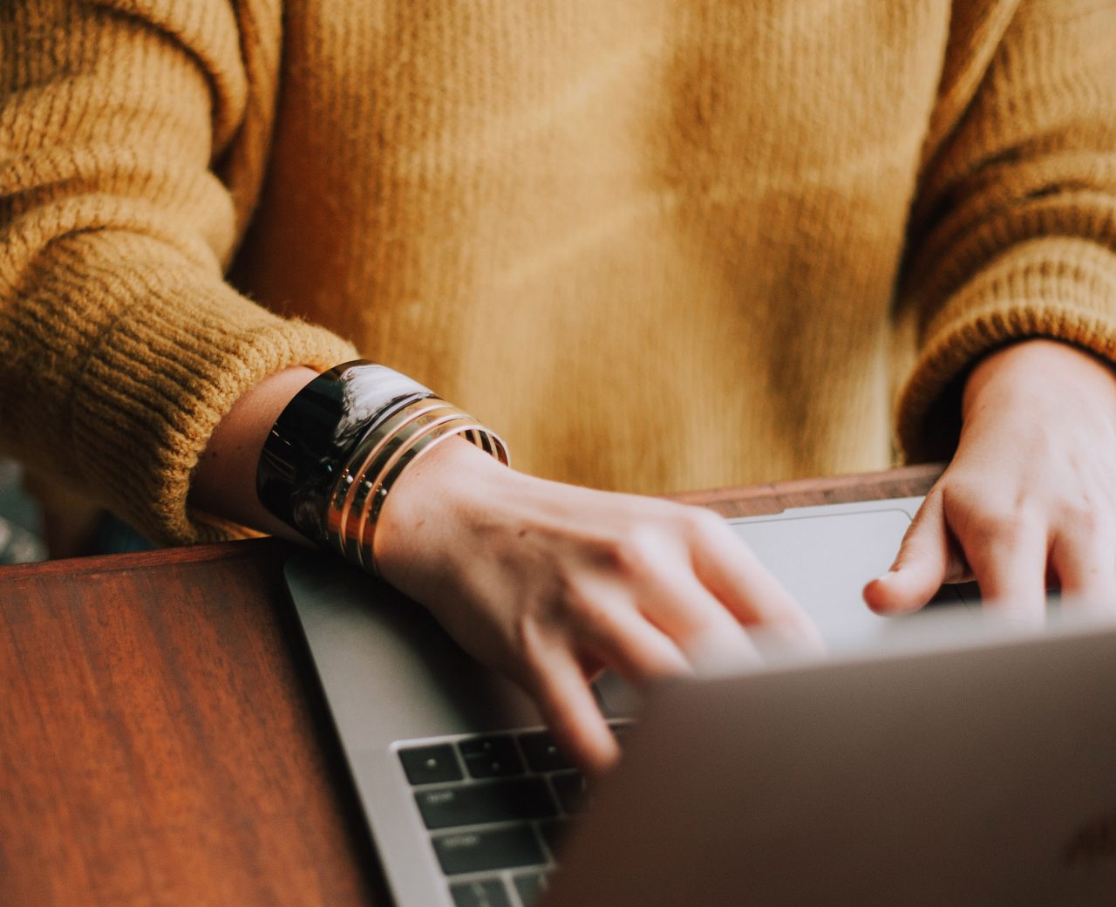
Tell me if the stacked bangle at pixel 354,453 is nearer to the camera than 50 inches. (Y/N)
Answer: Y
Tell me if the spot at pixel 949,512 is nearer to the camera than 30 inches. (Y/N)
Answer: Y
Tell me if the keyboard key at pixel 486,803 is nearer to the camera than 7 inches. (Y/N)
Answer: N
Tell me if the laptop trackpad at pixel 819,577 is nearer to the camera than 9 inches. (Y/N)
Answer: N
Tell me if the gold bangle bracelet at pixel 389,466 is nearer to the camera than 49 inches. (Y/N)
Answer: Y
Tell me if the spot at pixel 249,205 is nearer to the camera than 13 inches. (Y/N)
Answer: N
